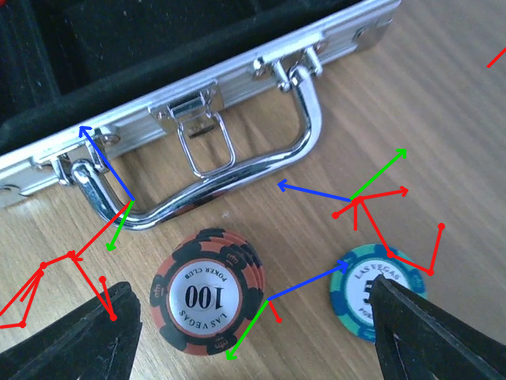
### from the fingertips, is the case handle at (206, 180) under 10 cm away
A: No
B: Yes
B: Yes

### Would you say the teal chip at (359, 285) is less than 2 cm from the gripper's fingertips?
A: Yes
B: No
B: No

